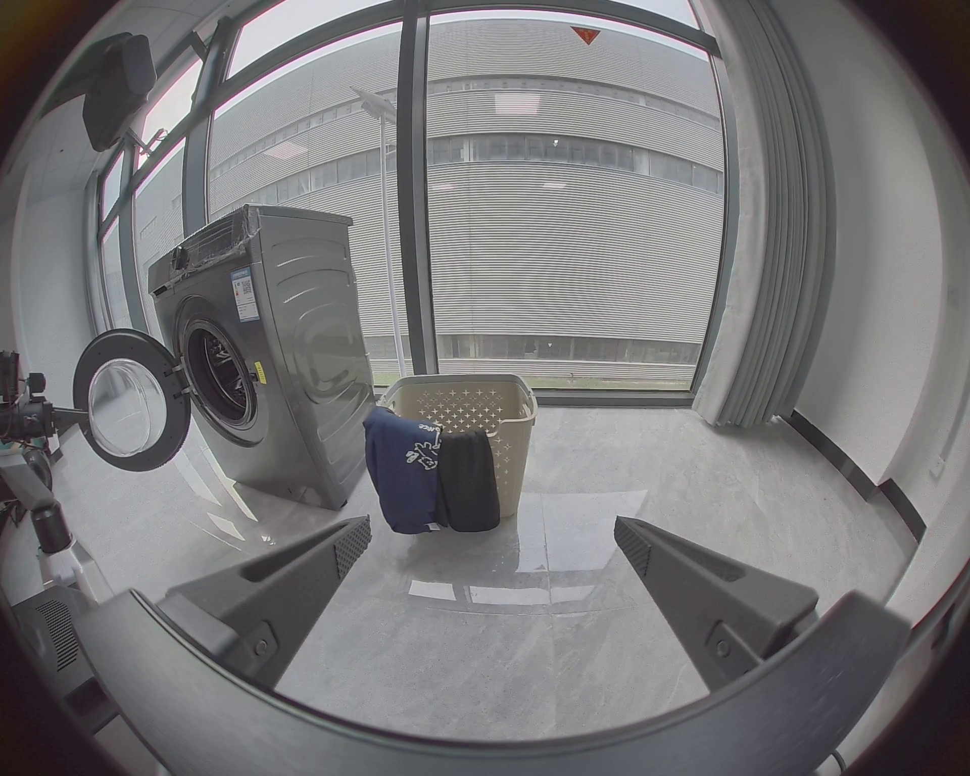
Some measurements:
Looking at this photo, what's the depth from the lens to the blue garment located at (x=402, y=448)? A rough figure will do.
52 cm.

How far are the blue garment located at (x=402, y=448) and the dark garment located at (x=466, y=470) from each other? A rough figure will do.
15 cm.

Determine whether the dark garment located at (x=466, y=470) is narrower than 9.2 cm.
No.

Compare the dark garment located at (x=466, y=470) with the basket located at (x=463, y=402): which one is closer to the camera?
The dark garment.

